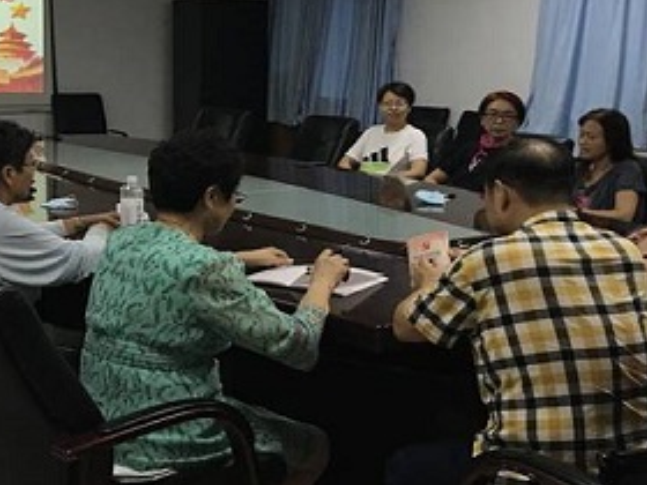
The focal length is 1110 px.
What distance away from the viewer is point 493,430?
1.90m

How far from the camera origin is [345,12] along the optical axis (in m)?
8.03

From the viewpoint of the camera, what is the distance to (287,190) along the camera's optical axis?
3961 millimetres

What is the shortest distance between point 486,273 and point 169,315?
60 centimetres

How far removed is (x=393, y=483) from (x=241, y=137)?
4608 millimetres

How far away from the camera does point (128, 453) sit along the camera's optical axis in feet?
6.93

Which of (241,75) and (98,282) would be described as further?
(241,75)

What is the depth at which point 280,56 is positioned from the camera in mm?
8688

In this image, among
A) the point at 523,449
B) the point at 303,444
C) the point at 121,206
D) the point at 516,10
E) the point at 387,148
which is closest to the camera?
the point at 523,449

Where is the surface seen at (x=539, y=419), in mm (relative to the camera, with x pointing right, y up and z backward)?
(354, -289, -1832)

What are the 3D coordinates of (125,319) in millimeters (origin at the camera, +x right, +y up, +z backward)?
(-369, -144, -2090)

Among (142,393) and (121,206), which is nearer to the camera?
(142,393)

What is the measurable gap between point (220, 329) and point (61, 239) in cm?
75

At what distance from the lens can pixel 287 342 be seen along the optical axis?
204cm

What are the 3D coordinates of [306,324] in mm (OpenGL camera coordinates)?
(-32, -152, -2081)

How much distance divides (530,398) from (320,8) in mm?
6725

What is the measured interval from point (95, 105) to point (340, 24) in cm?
204

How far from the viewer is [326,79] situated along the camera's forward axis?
8.16 metres

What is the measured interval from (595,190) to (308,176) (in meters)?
1.12

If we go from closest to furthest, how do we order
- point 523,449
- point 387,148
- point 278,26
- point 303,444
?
point 523,449 < point 303,444 < point 387,148 < point 278,26

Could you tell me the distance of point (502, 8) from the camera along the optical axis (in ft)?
22.8

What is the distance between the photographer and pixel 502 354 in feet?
6.08
